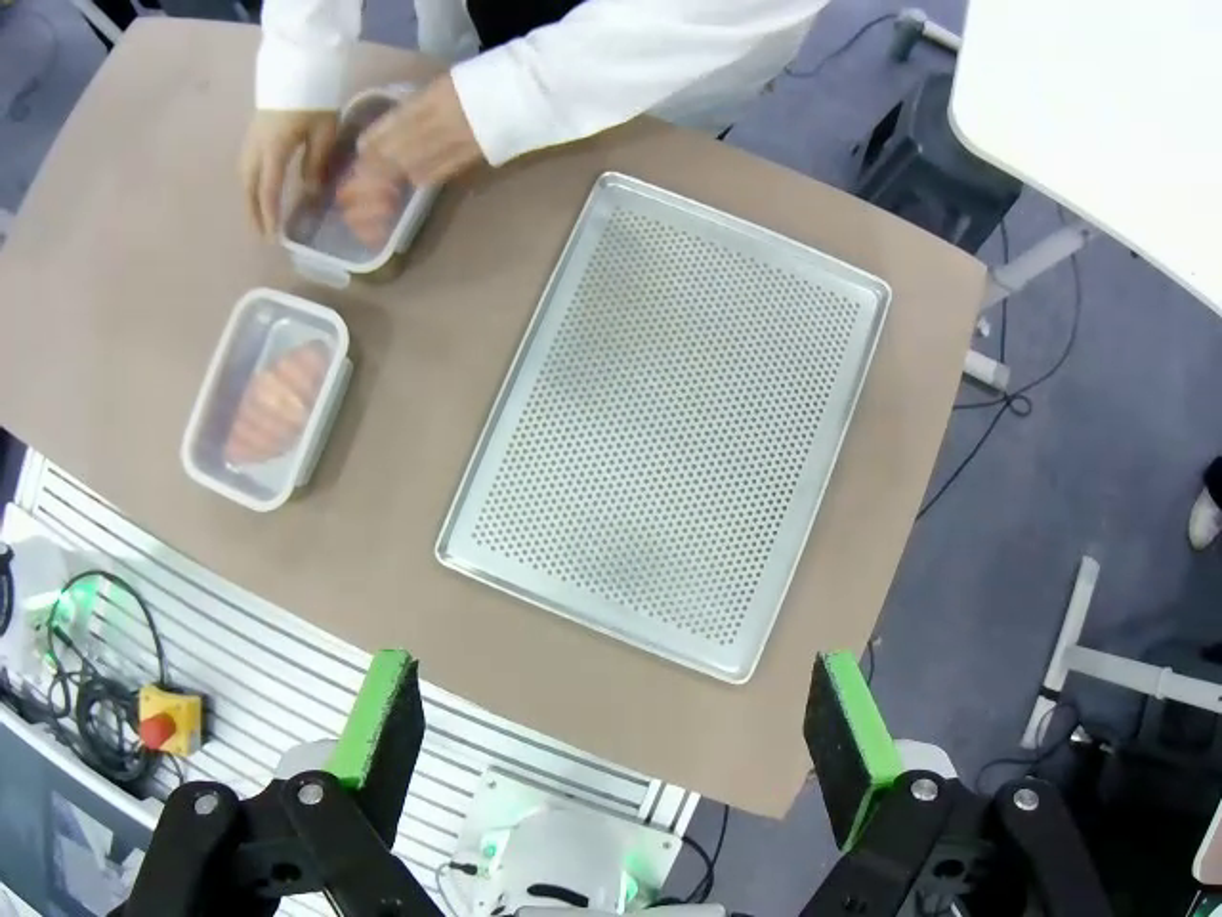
Which side of the image would the bread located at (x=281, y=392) move toward on its way to the tray located at (x=642, y=486), the left or the right? right
Is the 0.2 m finger gap wide enough to fit the tray located at (x=642, y=486)? no
